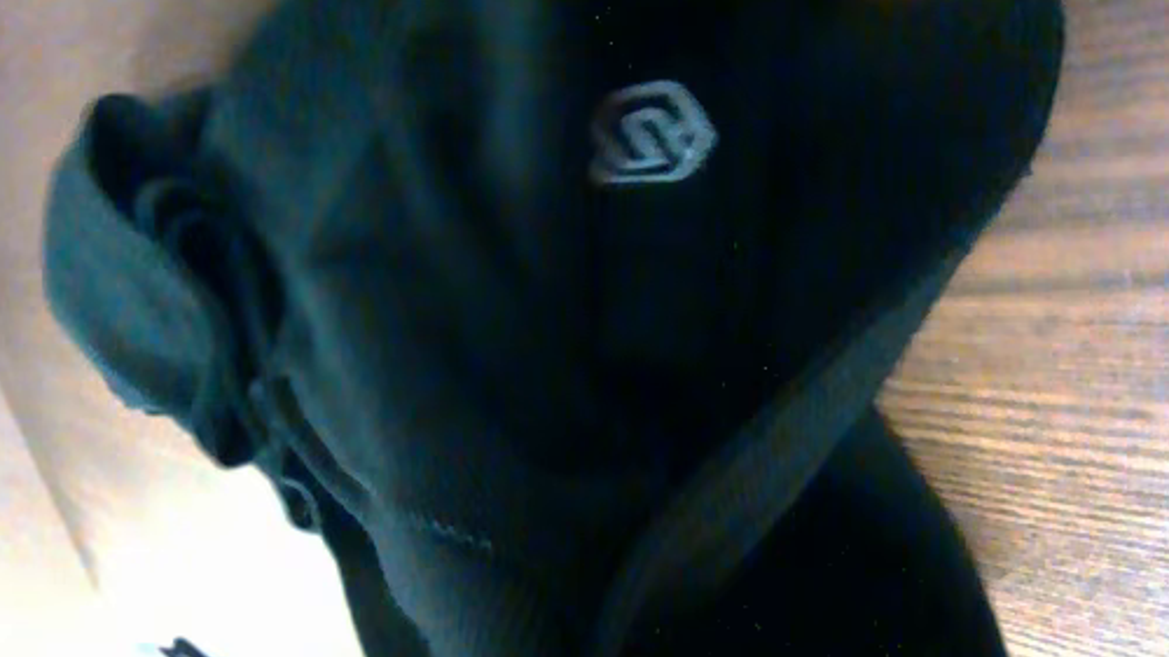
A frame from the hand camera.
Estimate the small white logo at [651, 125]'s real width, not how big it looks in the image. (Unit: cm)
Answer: Around 2 centimeters.
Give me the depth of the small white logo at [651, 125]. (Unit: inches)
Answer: Around 5 inches.
